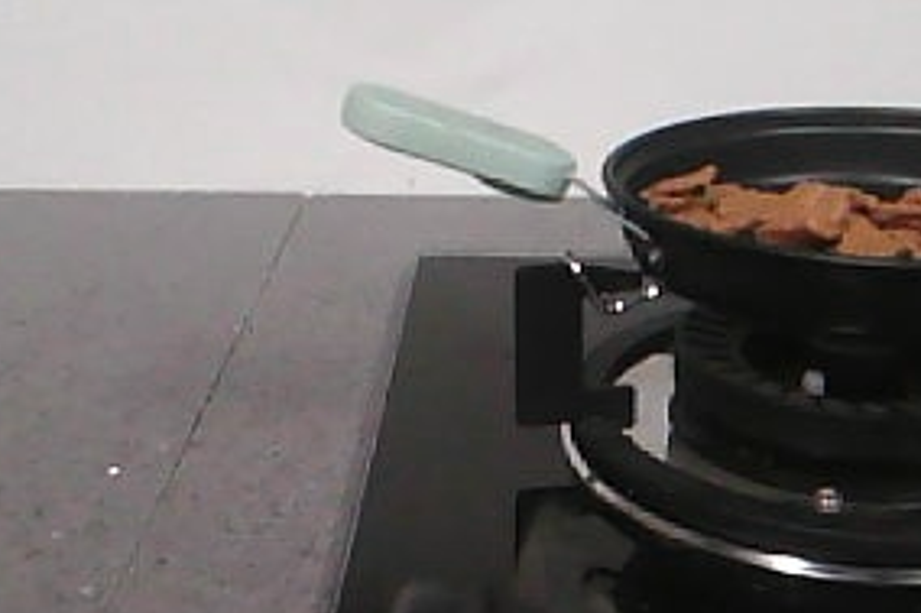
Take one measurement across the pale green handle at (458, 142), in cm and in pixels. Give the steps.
Actual size ~ 6.2 cm
Opposite edges: (346, 105), (568, 179)
Size in the image = sqrt((568 - 346)**2 + (179 - 105)**2) = 234 px
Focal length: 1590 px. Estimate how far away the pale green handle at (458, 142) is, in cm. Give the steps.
Depth = focal length * actual size / size in the image = 1590 * 6.2 / 234 = 42.1 cm
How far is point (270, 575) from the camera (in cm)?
43.0
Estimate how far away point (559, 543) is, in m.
0.442
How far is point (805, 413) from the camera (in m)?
0.440
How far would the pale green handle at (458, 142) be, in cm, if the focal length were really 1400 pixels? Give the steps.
Depth = focal length * actual size / size in the image = 1400 * 6.2 / 234 = 37.1 cm
